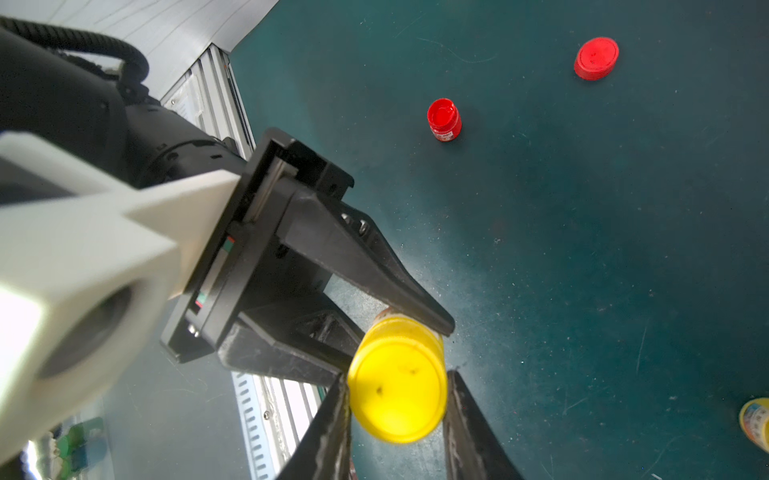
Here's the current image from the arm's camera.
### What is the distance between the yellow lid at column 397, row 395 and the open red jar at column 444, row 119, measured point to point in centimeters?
27.2 cm

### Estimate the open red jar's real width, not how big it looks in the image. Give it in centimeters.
3.3 cm

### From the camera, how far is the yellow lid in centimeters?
8.4 cm

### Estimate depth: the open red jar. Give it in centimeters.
29.4 cm

